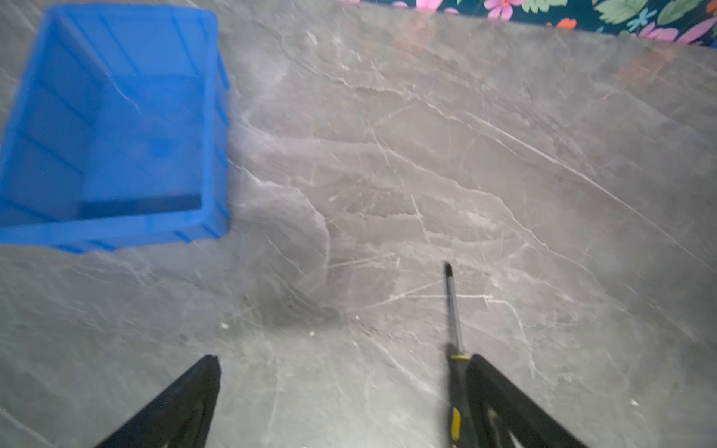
Q1. What depth would a depth sensor at the camera report for the screwdriver at (x=454, y=322)?
A1. About 0.219 m

Q2. Checking: how far is the spot at (x=291, y=229) from my camera right now?
A2. About 0.230 m

Q3. depth from camera for the spot at (x=463, y=204)
A3. About 0.264 m

Q4. Which object lies further away from the lens, the spot at (x=379, y=389) or the spot at (x=239, y=103)?
A4. The spot at (x=239, y=103)

Q5. How far into the scene is the spot at (x=230, y=344), counting from the camera?
A5. About 0.192 m

Q6. I'd like the distance from the camera to the spot at (x=71, y=59).
A6. About 0.219 m

Q7. How far into the scene is the spot at (x=209, y=120), counting from the camera?
A7. About 0.194 m

